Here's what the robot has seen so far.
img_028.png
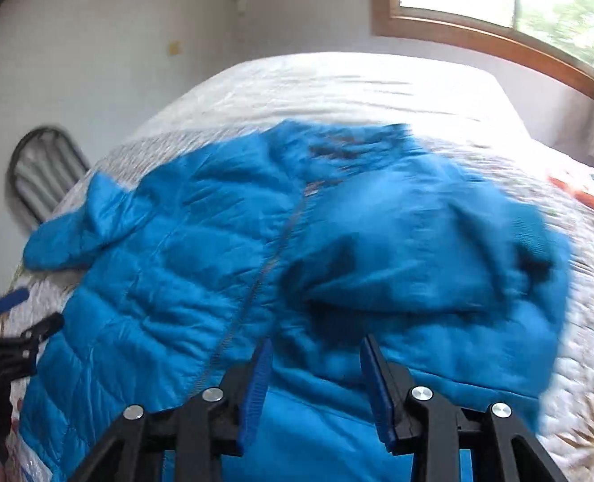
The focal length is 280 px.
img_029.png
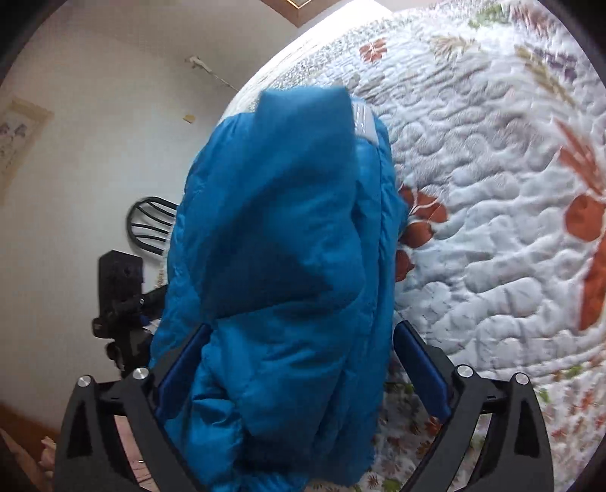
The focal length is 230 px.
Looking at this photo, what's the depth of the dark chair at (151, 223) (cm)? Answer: ~122.3 centimetres
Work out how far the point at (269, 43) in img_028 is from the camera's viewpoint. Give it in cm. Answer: ~143.4 centimetres
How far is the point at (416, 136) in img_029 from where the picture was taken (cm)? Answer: ~13.5 centimetres
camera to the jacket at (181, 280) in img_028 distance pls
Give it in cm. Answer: ~22.6 centimetres
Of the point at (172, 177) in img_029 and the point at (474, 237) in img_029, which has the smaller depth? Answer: the point at (474, 237) in img_029
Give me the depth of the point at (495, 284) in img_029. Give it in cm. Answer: ~7.9 centimetres
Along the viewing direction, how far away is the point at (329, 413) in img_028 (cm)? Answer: ~13.2 centimetres
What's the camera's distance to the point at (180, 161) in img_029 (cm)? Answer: ~143.2 centimetres
